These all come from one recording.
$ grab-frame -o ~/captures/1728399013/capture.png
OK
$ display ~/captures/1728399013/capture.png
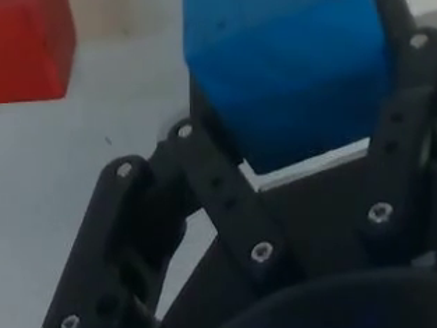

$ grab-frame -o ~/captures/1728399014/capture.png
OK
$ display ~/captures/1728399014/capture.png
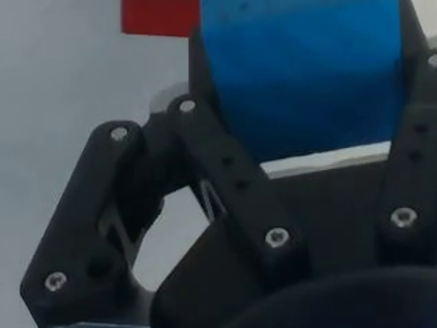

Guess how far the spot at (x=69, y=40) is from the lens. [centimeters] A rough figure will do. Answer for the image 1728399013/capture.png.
Around 39 cm.
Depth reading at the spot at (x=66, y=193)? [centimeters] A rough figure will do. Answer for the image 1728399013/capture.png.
Around 48 cm.
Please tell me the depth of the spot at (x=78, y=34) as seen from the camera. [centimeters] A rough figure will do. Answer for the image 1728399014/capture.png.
Around 39 cm.
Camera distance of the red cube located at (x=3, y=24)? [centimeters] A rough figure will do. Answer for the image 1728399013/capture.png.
Around 34 cm.
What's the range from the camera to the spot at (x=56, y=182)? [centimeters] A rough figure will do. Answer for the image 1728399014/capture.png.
Around 46 cm.
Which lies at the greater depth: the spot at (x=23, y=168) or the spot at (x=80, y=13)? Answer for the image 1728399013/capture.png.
The spot at (x=23, y=168).
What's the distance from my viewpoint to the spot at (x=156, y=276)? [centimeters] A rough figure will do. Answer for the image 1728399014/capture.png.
Around 51 cm.
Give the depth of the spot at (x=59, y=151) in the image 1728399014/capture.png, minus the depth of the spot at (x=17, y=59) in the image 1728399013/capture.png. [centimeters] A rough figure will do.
9 cm.
